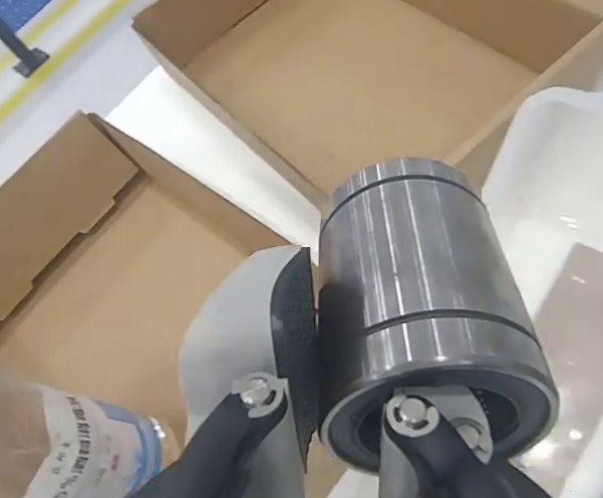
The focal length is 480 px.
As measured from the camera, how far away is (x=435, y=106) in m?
0.388

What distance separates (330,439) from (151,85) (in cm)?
46.2

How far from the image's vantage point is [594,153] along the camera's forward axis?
269mm

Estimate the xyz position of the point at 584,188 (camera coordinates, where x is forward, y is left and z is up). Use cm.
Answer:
(30.1, -18.4, 4.0)

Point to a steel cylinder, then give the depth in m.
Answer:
[419,270], 0.105 m

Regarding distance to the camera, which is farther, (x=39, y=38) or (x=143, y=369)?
(x=39, y=38)

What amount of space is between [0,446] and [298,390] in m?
0.162

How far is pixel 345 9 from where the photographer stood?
0.467 metres

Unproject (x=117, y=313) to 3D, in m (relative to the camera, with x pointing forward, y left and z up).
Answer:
(0.377, 0.142, -0.050)

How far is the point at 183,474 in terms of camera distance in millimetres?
80

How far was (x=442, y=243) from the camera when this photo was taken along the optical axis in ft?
0.359

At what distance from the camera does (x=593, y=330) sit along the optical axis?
277 mm

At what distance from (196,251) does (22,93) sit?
199.6cm

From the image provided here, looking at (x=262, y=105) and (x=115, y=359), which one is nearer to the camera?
(x=115, y=359)

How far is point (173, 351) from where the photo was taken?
0.349 m

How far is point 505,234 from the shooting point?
1.054 ft

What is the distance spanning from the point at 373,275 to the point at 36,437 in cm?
18.1
